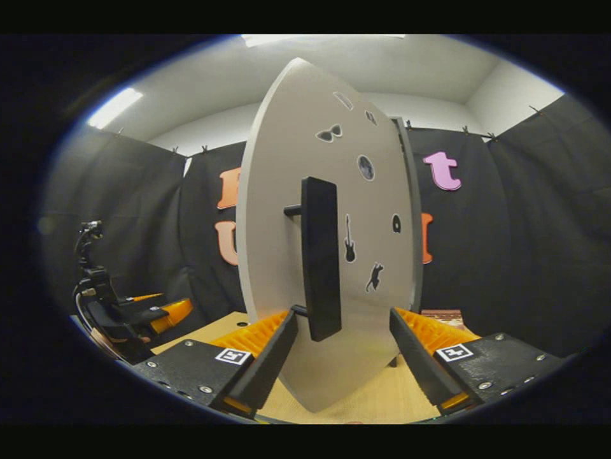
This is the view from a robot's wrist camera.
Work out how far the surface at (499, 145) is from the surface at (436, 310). 113.8 centimetres
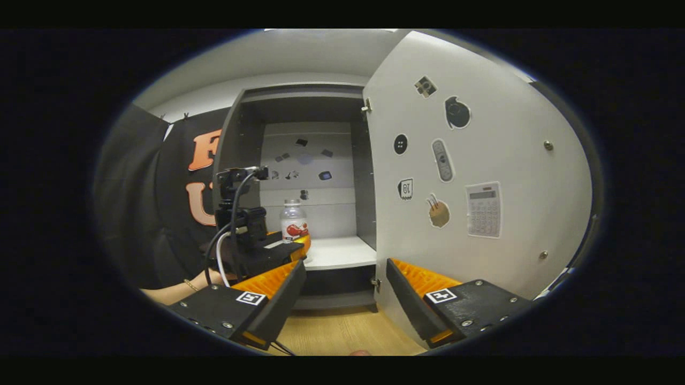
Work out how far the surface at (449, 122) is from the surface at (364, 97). 37.0 centimetres
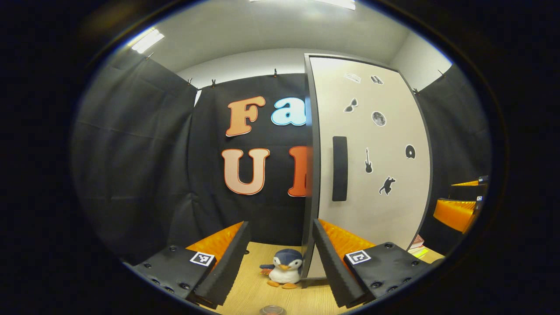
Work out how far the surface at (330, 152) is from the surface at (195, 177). 89.2 centimetres
